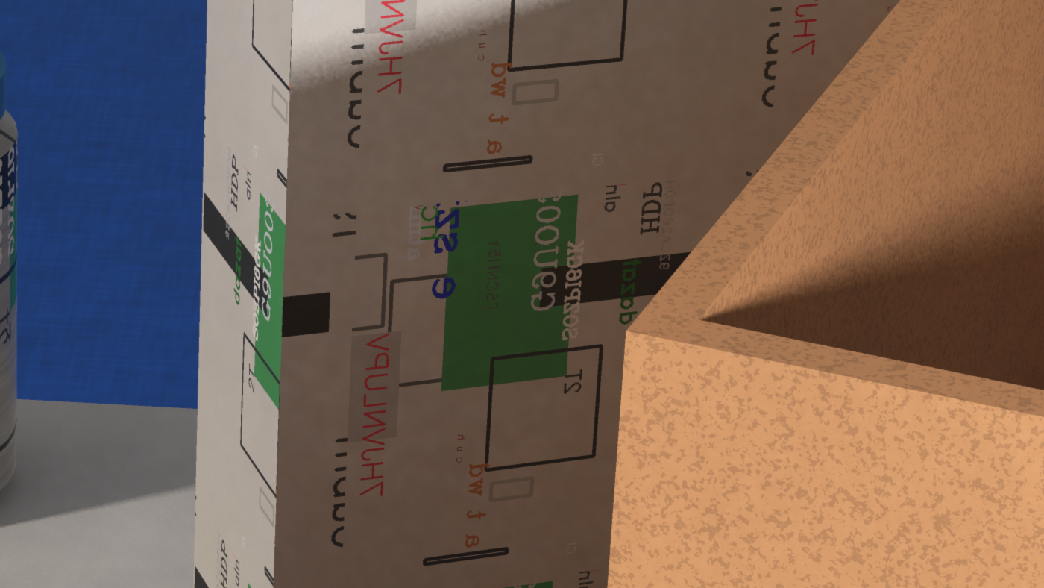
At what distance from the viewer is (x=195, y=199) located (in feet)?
9.497

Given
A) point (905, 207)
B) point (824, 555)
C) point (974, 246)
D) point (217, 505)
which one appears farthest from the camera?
point (217, 505)

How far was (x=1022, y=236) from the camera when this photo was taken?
3.072 feet

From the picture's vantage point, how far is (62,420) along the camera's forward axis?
3.654 feet

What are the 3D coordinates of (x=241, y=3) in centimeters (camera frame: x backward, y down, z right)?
(-88.8, -6.2, -6.0)

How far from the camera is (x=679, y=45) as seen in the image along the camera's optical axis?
89.2 centimetres

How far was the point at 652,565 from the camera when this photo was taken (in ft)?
2.244

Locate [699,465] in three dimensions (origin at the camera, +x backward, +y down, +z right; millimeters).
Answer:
(-674, 28, 29)

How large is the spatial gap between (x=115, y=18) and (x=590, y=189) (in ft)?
7.648

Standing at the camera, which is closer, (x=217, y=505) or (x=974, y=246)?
(x=974, y=246)

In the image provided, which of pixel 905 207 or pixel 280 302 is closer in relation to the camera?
pixel 905 207

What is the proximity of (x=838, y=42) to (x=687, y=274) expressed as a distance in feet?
0.745

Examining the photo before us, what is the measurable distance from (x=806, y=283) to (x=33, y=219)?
214.4cm

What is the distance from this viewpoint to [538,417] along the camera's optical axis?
3.016 ft

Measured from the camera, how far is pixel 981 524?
2.164ft

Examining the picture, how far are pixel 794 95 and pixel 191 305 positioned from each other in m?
1.852

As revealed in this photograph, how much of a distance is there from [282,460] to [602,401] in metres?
0.075

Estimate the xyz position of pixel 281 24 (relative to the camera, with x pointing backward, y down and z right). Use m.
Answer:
(-0.863, -0.056, -0.050)

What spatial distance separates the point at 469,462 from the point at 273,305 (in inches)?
2.41

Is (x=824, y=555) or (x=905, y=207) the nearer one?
(x=824, y=555)

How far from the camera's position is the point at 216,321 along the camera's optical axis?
93.2 cm

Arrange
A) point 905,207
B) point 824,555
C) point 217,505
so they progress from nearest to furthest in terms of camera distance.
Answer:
1. point 824,555
2. point 905,207
3. point 217,505

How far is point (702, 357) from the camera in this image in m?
0.666
